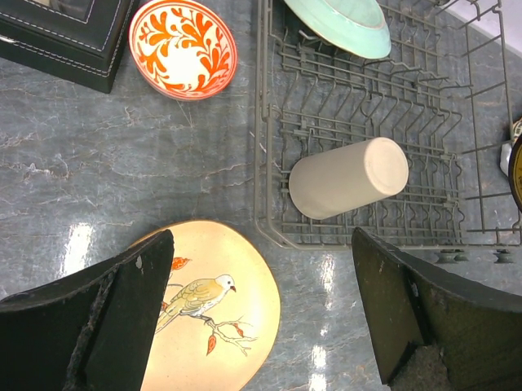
(1) If the camera were level and pointing due north, would the pale green plate at (352, 24) be toward the east or west?
Solution: East
(2) If you cut the photo in half but wanted to keep the part of the pale green plate at (352, 24), which half would you throw away, right or left?
Solution: Left
